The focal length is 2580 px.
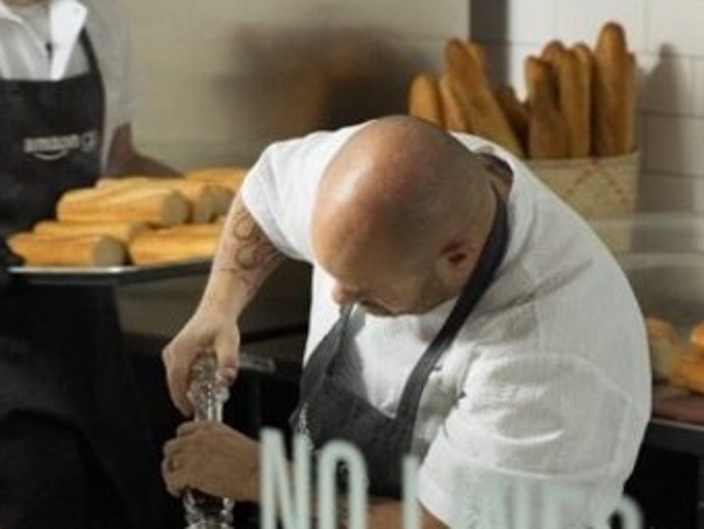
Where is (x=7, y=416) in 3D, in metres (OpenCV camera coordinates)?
(-0.28, 0.12, 2.10)

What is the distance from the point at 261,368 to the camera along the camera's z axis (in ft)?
6.03

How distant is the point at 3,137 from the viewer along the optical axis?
214 centimetres

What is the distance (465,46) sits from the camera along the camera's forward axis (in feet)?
8.41

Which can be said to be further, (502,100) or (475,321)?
(502,100)

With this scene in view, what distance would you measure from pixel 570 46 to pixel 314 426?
0.97 meters

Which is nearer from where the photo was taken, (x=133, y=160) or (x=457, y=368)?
(x=457, y=368)

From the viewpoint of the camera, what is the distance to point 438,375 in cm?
174

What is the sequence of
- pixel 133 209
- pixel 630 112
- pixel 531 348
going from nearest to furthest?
pixel 531 348
pixel 133 209
pixel 630 112

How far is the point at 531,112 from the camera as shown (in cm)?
249

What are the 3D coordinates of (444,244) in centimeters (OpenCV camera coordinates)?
(6, -1, 169)

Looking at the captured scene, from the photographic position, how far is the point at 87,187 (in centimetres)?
218

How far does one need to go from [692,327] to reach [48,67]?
0.58 metres

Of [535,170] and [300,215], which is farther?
[535,170]

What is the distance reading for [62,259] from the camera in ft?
7.17

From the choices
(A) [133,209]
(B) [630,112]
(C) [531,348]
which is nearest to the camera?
(C) [531,348]

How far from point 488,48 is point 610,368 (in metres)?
1.00

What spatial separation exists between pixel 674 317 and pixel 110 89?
0.53 meters

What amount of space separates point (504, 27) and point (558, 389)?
3.43ft

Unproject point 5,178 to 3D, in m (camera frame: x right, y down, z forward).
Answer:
(-0.29, -0.07, 2.15)

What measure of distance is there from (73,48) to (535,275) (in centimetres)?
63

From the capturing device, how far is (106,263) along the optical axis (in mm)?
2170

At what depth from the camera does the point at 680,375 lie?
214 cm
